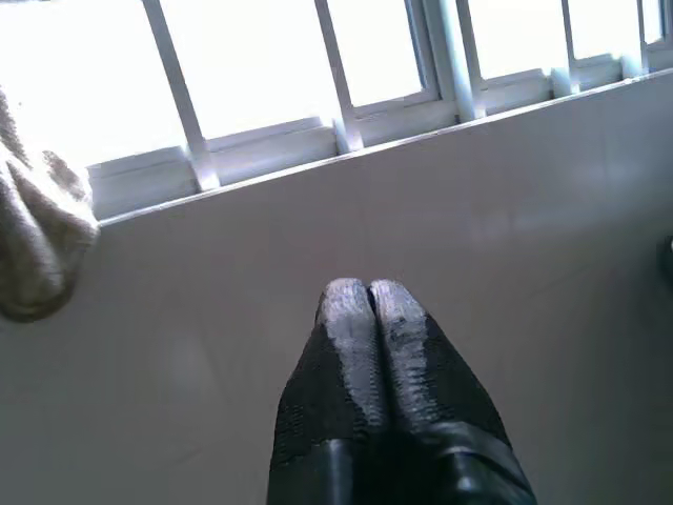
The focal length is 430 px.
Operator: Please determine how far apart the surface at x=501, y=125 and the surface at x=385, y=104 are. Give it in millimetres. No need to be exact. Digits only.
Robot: 138
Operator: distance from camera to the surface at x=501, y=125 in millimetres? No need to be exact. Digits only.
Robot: 494
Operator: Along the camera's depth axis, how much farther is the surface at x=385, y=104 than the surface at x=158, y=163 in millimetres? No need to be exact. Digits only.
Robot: 111
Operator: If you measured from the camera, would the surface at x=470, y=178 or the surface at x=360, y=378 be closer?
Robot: surface at x=360, y=378
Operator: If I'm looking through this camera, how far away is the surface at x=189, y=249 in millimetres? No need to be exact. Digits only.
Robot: 353
